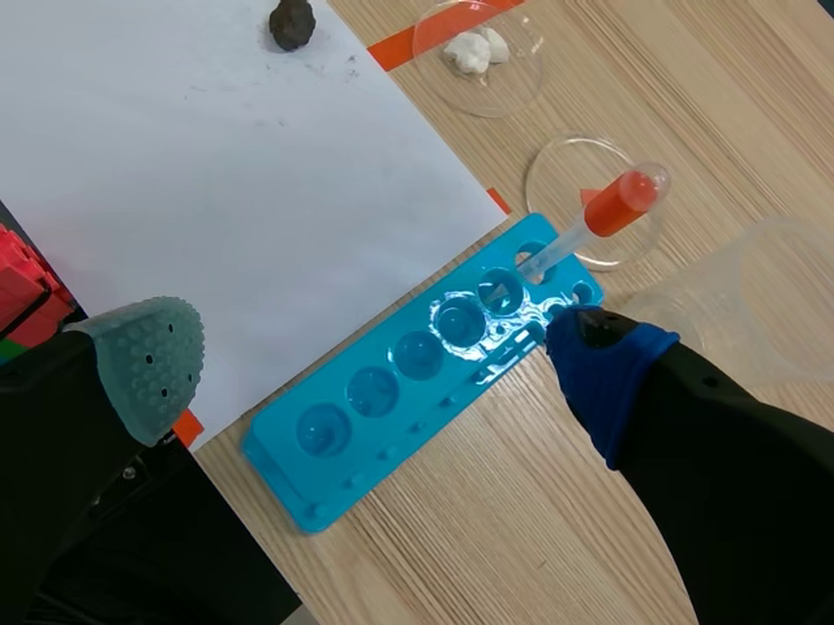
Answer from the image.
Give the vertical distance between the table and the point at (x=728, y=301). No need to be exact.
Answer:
roughly 2 cm
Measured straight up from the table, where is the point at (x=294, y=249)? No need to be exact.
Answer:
roughly 0 cm
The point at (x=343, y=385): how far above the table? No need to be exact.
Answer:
roughly 5 cm
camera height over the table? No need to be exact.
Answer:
roughly 27 cm
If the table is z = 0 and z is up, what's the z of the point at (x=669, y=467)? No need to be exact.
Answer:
roughly 19 cm
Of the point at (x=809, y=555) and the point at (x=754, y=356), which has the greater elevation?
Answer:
the point at (x=809, y=555)
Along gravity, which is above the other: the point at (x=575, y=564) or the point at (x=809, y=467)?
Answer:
the point at (x=809, y=467)
